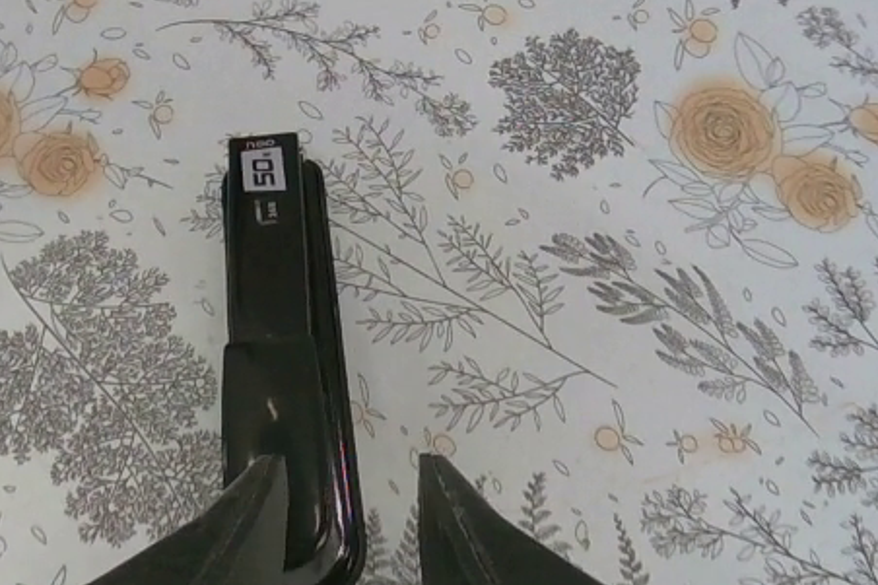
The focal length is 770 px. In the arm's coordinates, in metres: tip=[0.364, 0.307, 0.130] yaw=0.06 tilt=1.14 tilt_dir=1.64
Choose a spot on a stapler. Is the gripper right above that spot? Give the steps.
Stapler: pixel (286, 385)
Spot straight below the gripper: (360, 504)
Offset right in the picture ~ -0.020 m
Offset up in the picture ~ 0.031 m
Picture right, in the arm's axes = (cos(yaw), sin(yaw)) = (cos(0.06), sin(0.06)) = (0.998, 0.060)
Picture up, in the arm's axes = (-sin(yaw), cos(yaw)) = (-0.060, 0.998)
Move = offset right * picture right + offset up * picture up = -0.020 * (0.998, 0.060) + 0.031 * (-0.060, 0.998) = (-0.022, 0.030) m
Target = tip + move = (0.364, 0.307) + (-0.022, 0.030) = (0.342, 0.337) m
Distance to move = sqrt((-0.022)**2 + 0.030**2) = 0.037 m
Lined up (within 0.02 m)? 0.037 >= 0.02, so no
